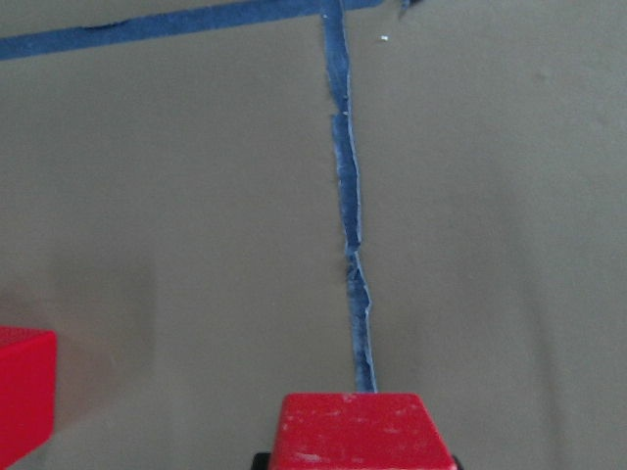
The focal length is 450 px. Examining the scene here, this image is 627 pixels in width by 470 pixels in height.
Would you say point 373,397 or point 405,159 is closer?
point 373,397

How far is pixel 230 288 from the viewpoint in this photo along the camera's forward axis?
7.67 inches

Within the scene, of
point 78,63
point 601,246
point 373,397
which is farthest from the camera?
point 78,63

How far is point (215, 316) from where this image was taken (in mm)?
196

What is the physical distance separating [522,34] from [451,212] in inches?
3.02

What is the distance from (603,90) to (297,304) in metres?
0.15

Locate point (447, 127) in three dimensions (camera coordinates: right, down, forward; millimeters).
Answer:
(54, -43, 185)

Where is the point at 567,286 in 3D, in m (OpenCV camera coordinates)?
(0.101, 0.021, 0.181)

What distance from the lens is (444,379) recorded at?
186 millimetres

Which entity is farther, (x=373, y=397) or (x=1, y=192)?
(x=1, y=192)

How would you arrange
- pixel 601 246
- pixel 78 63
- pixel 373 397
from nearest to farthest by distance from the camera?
pixel 373 397, pixel 601 246, pixel 78 63

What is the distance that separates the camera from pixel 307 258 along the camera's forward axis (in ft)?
0.63

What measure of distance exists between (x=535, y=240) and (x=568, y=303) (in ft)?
0.09

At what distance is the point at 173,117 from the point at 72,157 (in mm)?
49

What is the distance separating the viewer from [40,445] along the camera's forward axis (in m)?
0.20

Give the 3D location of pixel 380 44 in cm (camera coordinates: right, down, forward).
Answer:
(2.7, -7.8, 18.7)

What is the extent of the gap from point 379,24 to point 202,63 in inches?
3.02

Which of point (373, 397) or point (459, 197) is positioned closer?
point (373, 397)

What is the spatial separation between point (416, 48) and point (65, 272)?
0.18m

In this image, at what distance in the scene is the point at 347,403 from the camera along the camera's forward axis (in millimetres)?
138

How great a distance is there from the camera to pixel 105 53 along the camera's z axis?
19.9cm

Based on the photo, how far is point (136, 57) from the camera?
7.79 inches

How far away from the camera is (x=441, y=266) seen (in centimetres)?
18.6
